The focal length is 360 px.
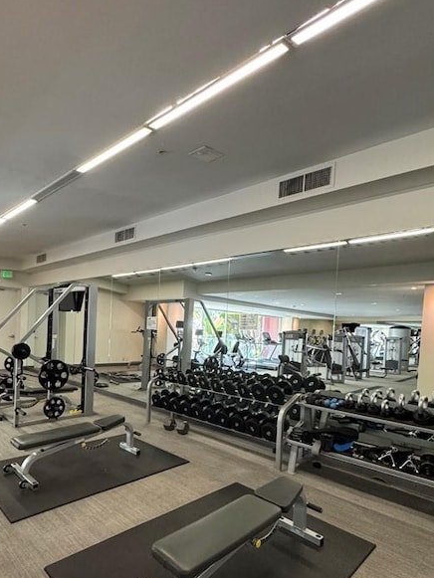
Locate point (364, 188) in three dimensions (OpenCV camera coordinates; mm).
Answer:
(1272, -839, 3483)

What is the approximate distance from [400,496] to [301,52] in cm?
339

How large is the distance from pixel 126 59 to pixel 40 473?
3.26m

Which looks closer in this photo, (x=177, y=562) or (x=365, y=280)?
(x=177, y=562)

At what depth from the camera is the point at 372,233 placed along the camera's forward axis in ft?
11.6

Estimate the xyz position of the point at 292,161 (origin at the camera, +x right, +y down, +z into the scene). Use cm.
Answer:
(66, -112, 359)

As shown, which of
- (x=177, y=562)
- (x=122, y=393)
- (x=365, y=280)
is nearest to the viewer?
(x=177, y=562)

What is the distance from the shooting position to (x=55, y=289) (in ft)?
19.3

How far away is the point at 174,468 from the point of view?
3.30 meters

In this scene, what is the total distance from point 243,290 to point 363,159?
7.53ft

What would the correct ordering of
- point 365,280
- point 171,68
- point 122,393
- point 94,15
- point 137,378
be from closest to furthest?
point 94,15 < point 171,68 < point 365,280 < point 122,393 < point 137,378

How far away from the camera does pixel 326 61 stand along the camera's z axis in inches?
92.6

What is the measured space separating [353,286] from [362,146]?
1.43 m

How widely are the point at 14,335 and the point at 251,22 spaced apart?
958 cm

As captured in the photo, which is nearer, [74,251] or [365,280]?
[365,280]

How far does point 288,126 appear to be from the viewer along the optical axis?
3.03 metres

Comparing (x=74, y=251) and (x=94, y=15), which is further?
(x=74, y=251)

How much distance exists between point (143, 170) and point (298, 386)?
9.78ft

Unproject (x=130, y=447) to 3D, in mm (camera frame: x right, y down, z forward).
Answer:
(-938, 1728, 3602)

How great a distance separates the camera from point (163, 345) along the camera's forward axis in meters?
6.56

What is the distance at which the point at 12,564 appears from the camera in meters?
1.73

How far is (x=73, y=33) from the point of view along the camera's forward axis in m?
2.09

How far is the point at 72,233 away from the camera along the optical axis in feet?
21.2
